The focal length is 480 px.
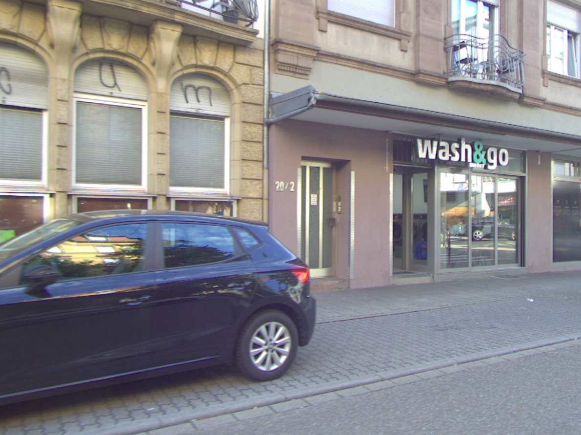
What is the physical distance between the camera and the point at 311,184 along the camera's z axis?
10041 millimetres

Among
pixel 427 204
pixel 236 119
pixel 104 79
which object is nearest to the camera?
pixel 104 79

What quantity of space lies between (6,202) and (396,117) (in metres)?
6.32

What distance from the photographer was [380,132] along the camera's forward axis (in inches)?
375

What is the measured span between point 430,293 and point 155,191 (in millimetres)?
4948

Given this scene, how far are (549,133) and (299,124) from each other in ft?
19.7

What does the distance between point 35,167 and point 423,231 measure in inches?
295

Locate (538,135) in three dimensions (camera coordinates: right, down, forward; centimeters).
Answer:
(548, -175, 1053)

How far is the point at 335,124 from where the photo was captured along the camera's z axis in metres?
8.96

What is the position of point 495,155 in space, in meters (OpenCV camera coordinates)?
(4.51, -1.31, 10.52)

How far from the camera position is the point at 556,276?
10.7 meters

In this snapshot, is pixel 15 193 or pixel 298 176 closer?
pixel 15 193

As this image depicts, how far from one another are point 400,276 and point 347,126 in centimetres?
314

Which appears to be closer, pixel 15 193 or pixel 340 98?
pixel 15 193

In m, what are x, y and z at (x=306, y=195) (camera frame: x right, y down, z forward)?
(0.31, -0.41, 9.10)

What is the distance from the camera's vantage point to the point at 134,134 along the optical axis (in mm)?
7613

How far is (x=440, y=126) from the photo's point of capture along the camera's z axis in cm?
942

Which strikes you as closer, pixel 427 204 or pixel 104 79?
pixel 104 79

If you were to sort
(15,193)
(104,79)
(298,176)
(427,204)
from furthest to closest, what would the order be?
(427,204), (298,176), (104,79), (15,193)

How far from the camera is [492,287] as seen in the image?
916 cm

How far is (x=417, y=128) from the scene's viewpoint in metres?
9.58

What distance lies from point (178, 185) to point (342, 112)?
3.02 metres

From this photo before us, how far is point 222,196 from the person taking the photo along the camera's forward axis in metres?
8.03
